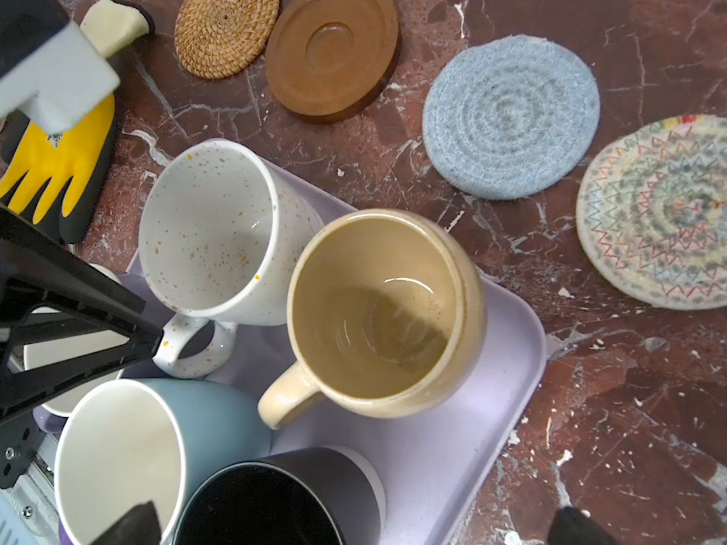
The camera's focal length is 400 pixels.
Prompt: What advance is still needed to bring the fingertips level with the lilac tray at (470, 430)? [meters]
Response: 0.12

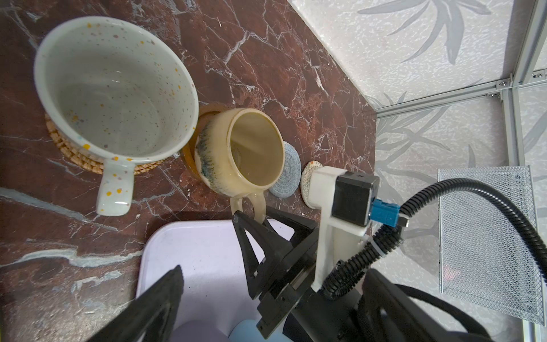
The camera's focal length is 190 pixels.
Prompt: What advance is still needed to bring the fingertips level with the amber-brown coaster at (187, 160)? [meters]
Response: 0.16

